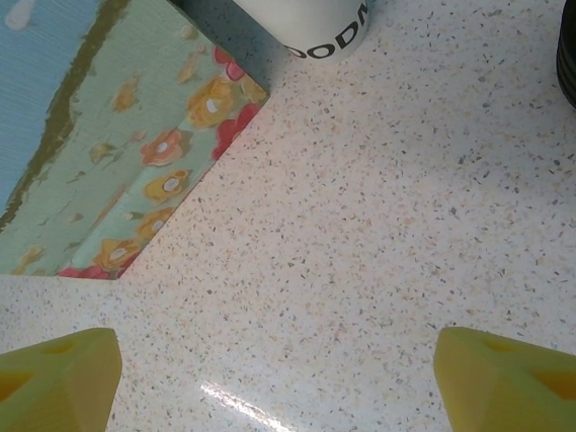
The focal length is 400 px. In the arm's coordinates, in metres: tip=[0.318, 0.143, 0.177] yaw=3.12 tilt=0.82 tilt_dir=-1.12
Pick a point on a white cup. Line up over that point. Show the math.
White cup: pixel (308, 1)
Spot straight below the gripper: (399, 319)
Offset right in the picture ~ -0.020 m
Offset up in the picture ~ 0.173 m
Picture right, in the arm's axes = (cos(yaw), sin(yaw)) = (cos(3.12), sin(3.12)) = (-1.000, 0.022)
Picture up, in the arm's axes = (-sin(yaw), cos(yaw)) = (-0.022, -1.000)
Move = offset right * picture right + offset up * picture up = -0.020 * (-1.000, 0.022) + 0.173 * (-0.022, -1.000) = (0.016, -0.173) m
Target = tip + move = (0.318, 0.143) + (0.016, -0.173) = (0.334, -0.030) m
Length of the move = sqrt(0.016**2 + (-0.173)**2) = 0.174 m
Already lined up (within 0.02 m)? 0.174 >= 0.02, so no
